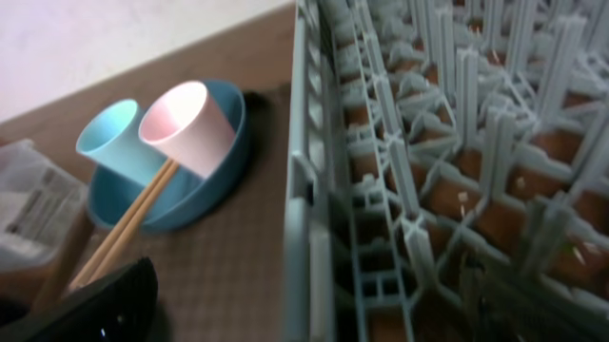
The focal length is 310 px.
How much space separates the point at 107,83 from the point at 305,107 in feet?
2.13

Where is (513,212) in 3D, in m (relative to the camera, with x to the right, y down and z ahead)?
(0.139, 0.028, 0.201)

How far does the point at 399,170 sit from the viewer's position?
18.3 cm

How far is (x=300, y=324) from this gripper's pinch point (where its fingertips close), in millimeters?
43

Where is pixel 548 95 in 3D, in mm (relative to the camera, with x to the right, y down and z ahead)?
(166, -50, 205)

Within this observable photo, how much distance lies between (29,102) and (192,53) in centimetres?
50.2

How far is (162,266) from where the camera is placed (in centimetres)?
29.9

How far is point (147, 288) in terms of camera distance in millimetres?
94

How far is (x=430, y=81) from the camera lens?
29.1 cm

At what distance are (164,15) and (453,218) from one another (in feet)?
1.95

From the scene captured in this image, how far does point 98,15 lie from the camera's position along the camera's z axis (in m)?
0.57

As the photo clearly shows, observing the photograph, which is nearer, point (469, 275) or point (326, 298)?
point (469, 275)

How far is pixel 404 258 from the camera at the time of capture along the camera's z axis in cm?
20.7

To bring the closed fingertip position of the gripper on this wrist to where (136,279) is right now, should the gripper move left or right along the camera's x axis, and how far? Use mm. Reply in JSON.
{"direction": "left", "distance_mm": 48}

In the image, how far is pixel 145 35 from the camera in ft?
1.96

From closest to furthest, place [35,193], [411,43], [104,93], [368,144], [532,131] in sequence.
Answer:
1. [532,131]
2. [368,144]
3. [411,43]
4. [35,193]
5. [104,93]

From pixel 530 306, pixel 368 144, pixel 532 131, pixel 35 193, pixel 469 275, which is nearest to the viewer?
pixel 530 306

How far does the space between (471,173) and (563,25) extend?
105 millimetres

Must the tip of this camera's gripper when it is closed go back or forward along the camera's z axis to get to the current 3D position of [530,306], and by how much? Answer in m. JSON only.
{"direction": "back", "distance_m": 0.029}

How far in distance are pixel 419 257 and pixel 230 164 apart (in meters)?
0.18

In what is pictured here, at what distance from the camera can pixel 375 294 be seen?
0.665 feet

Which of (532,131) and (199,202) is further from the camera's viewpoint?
(199,202)

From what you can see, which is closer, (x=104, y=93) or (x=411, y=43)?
(x=411, y=43)

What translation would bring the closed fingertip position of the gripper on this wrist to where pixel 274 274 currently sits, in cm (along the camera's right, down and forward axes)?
(-2.2, 5.0, 15.4)

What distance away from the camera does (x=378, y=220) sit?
23.0 centimetres

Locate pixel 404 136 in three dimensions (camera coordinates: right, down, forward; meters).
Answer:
(0.087, -0.028, 0.261)
